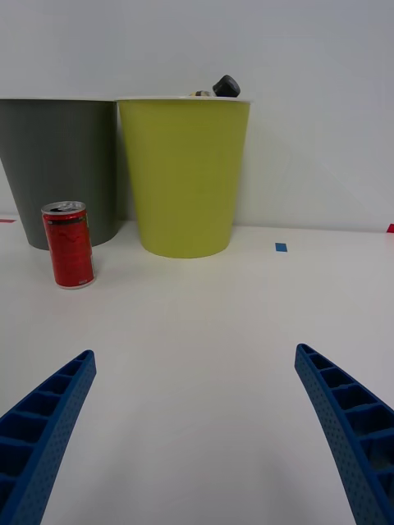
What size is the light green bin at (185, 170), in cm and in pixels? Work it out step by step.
Physical span ≈ 22.8 cm
Opposite edges: (184, 98), (184, 257)
Span in the image = 257 - 98 = 159 px
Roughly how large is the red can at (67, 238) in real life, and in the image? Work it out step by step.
Physical span ≈ 11.2 cm
Opposite edges: (62, 202), (74, 287)
Span in the image = √((74 - 62)² + (287 - 202)²) = 86 px
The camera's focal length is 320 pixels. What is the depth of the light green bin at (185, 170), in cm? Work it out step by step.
Distance from the camera = focal length · physical span / span in the image = 320 · 22.8 / 159 = 45.9 cm
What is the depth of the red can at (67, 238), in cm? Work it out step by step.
Distance from the camera = focal length · physical span / span in the image = 320 · 11.2 / 86 = 41.7 cm
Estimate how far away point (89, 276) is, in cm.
43.1
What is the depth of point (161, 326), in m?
0.355
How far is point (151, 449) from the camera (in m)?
0.227
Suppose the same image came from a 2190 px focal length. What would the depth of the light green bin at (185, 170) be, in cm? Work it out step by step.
Distance from the camera = focal length · physical span / span in the image = 2190 · 22.8 / 159 = 314.0 cm
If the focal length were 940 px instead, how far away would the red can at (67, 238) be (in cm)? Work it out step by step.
Distance from the camera = focal length · physical span / span in the image = 940 · 11.2 / 86 = 122.4 cm
